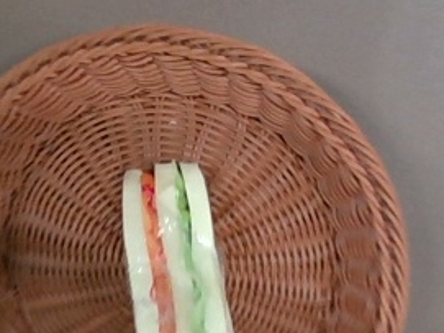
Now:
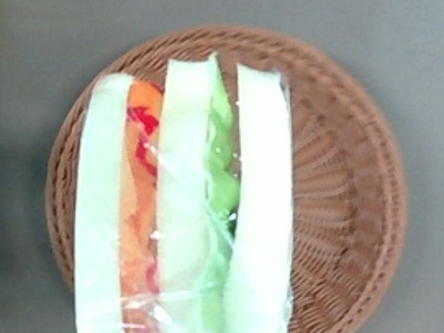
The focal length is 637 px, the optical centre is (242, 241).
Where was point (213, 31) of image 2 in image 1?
[155, 34]
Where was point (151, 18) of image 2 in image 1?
[76, 9]
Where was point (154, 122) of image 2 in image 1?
moved
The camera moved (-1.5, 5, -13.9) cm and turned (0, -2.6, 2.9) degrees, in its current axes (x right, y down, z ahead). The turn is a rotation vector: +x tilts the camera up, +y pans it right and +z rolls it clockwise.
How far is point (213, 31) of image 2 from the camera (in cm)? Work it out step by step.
In image 1: (155, 34)
Lens distortion: small
With the camera's turn undone = (155, 34) rotated by (0, 2.6, -2.9) degrees = (174, 39)
Parallax in x = 174 - 213 = -39 px
Pixels from centre = 174 - 242 = -68 px
Depth = (focal length × move right - pixels from centre × move ahead) / parallax = (637 × (-1.5) - (-68) × (-13.9)) / (-39) = (-955.5 - 945.2) / (-39) = -1900.7 / (-39) = 48.7 cm
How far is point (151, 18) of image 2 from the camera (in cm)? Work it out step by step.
In image 1: (76, 9)
Lens distortion: small
With the camera's turn undone = (76, 9) rotated by (0, 2.6, -2.9) degrees = (95, 19)
Parallax in x = 95 - 151 = -56 px
Pixels from centre = 95 - 242 = -147 px
Depth = (focal length × move right - pixels from centre × move ahead) / parallax = (637 × (-1.5) - (-147) × (-13.9)) / (-56) = (-955.5 - 2043.3) / (-56) = -2998.8 / (-56) = 53.6 cm
